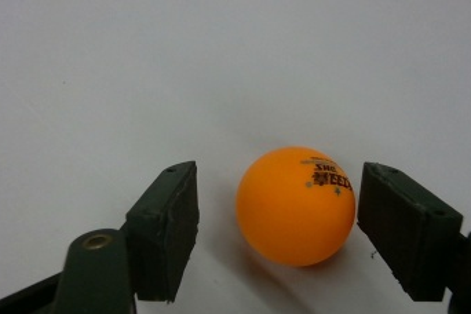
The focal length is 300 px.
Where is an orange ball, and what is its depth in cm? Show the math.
Pixel: (296, 201)
Endpoints: (295, 148), (295, 265)
Span in the image = 265 - 148 = 117 px
Actual span ≈ 3.6 cm
Distance from the camera = focal length · actual span / span in the image = 300 · 3.6 / 117 = 9.2 cm
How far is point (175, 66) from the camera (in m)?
0.147
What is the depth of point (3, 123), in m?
0.130
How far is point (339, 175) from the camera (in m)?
0.089
